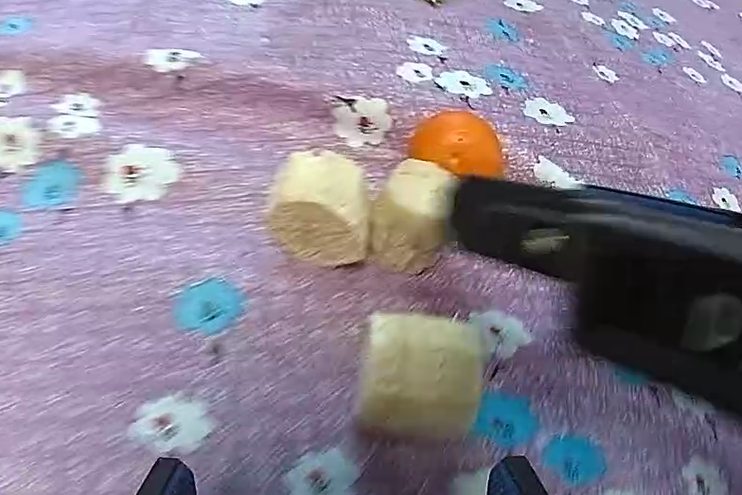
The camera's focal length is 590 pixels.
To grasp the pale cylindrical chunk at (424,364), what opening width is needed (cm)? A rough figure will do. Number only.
3

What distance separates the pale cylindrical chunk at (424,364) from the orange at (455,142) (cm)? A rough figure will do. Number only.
9

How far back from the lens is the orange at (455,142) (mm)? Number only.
192

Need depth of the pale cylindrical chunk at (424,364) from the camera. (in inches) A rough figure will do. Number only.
6

